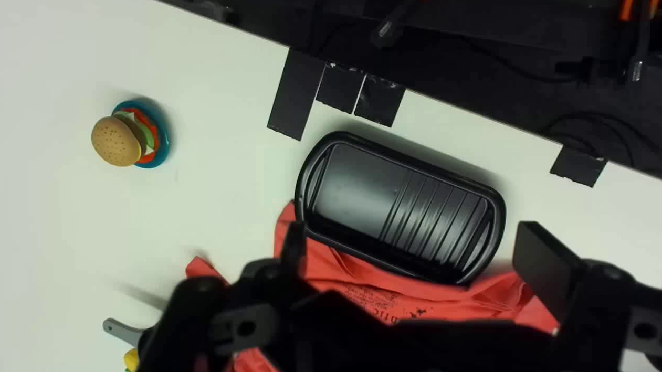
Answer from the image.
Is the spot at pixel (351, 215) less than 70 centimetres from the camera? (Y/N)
Y.
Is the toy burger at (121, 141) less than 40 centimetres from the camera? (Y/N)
N.
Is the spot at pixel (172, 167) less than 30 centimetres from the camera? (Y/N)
N.
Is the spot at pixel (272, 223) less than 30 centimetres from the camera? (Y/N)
N.
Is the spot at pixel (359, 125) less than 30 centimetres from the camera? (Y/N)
N.
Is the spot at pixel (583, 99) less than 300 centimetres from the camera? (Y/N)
Y.
